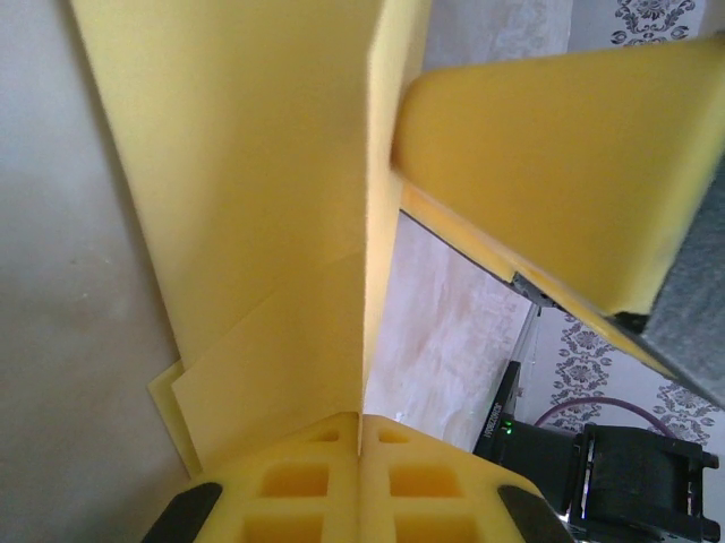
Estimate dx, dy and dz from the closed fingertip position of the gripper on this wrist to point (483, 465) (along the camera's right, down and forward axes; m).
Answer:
(0.019, -0.004, -0.024)

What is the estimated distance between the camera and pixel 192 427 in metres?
0.074

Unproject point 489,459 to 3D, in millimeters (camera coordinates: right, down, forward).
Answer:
(107, 147, 352)

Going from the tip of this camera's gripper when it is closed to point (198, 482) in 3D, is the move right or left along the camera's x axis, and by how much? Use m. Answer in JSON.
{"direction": "left", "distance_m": 0.024}

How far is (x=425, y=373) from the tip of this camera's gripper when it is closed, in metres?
0.104

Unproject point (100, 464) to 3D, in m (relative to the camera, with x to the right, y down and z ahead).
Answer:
(-0.036, 0.027, 0.062)

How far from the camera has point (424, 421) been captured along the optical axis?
0.204 m

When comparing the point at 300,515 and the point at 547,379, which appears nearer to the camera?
the point at 300,515

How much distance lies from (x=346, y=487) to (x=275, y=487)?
0.62 inches

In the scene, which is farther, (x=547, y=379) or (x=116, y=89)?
(x=547, y=379)

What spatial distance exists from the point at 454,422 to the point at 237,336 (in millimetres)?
222

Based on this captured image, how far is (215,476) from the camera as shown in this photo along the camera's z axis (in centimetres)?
6.6

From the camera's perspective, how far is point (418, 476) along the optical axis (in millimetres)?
72

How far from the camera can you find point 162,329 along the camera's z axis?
2.67 inches

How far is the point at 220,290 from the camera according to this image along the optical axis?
0.065 meters

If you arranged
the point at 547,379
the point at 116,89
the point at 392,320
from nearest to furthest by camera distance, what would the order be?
the point at 116,89 → the point at 392,320 → the point at 547,379

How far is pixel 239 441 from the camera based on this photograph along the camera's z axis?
7.9 cm

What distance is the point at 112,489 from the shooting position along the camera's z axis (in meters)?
0.064

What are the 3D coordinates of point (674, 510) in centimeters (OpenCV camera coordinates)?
(21.1, 15.6, 29.1)

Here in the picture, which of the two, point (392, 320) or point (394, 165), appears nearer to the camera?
point (394, 165)

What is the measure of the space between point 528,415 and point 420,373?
600 mm

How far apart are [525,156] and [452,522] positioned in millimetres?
49

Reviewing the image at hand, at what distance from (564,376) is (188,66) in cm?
71.7

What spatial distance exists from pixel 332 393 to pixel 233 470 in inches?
0.85

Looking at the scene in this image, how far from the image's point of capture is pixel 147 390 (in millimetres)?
67

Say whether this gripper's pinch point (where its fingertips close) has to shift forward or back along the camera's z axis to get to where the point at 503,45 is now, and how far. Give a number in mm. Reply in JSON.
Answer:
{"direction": "forward", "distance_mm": 127}

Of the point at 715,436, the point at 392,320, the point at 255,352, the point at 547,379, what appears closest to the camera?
the point at 255,352
